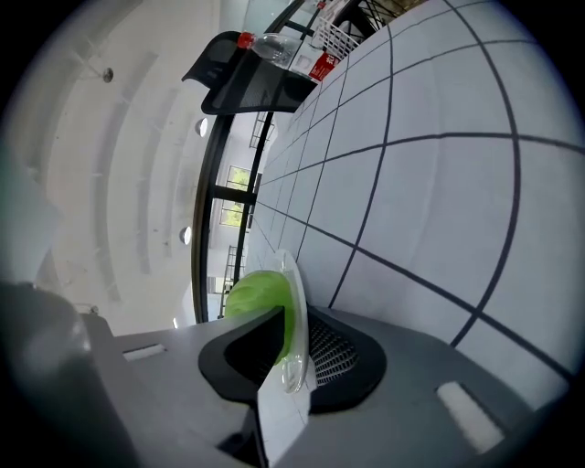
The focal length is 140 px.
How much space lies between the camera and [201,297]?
0.630 metres

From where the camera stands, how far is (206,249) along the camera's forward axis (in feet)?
1.987

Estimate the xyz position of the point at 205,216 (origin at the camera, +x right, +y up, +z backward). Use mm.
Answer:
(-402, 92, -564)

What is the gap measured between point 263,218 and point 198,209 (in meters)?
0.408

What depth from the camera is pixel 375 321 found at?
5.7 centimetres

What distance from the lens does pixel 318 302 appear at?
103 millimetres

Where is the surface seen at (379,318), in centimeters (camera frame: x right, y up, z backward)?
(4.3, -4.1, -5.6)

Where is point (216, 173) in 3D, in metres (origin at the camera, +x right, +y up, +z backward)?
(-0.346, 0.283, -0.539)

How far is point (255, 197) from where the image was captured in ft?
2.056

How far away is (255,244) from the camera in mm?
398

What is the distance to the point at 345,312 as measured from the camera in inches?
3.11

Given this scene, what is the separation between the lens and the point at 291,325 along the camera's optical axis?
10.1cm

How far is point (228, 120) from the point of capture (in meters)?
0.484
